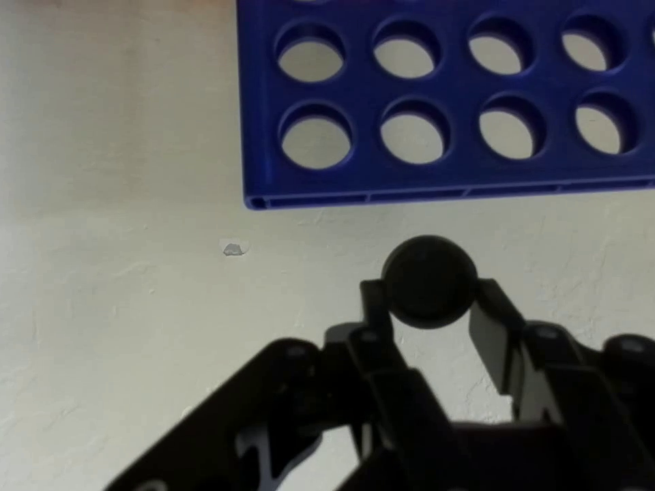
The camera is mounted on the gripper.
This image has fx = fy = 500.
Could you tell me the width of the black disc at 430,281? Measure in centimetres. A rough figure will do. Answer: Just about 3 centimetres.
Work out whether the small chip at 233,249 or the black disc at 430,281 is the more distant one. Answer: The small chip is the farther one.
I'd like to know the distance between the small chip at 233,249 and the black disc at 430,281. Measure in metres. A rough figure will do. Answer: 0.22 metres or so.
